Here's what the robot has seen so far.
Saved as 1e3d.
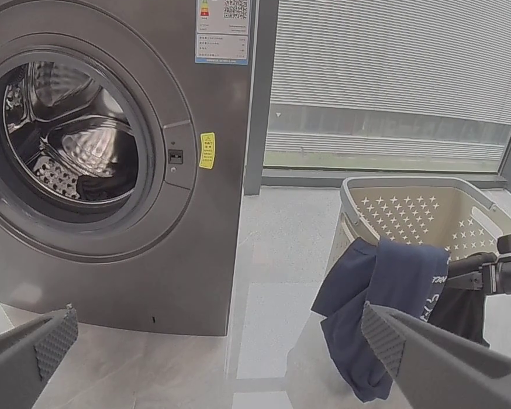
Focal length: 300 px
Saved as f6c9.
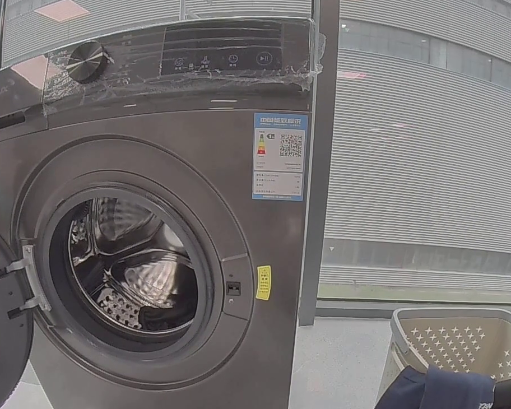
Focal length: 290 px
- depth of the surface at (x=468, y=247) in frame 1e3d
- 27.4 inches
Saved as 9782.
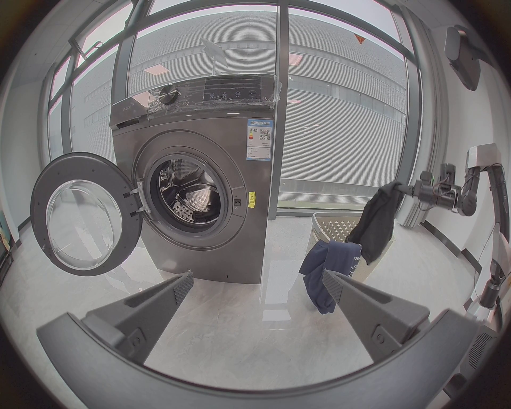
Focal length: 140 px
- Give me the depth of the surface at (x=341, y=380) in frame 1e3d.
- 25.0 inches
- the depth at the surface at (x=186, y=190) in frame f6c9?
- 16.0 inches
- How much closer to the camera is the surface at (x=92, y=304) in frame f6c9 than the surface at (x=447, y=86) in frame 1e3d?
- 26.7 inches
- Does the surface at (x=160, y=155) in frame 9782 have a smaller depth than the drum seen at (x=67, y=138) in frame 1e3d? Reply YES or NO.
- YES
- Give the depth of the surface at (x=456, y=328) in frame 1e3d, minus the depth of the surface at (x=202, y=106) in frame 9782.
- 9.8 inches
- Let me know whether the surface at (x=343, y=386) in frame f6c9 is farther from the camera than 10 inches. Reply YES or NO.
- YES
